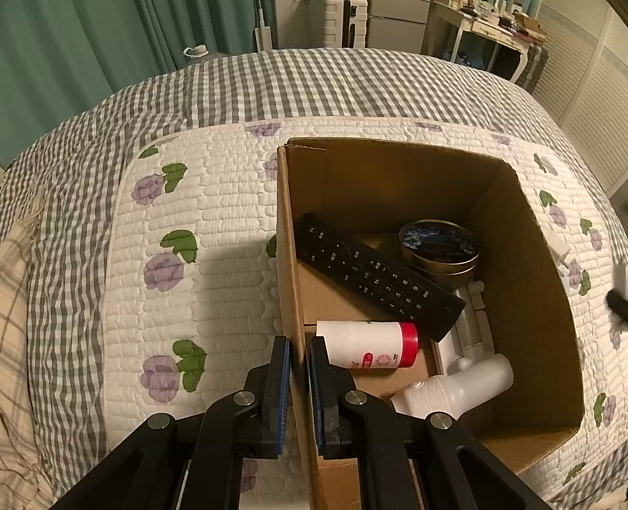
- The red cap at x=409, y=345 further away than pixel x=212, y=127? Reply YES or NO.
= NO.
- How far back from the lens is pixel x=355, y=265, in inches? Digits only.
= 8.5
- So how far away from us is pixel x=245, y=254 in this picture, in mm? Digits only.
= 244
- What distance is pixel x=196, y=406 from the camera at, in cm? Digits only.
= 19.0
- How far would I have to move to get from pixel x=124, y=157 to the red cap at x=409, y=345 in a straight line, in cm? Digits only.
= 42.7
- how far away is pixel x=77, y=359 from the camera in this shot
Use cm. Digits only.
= 21.2
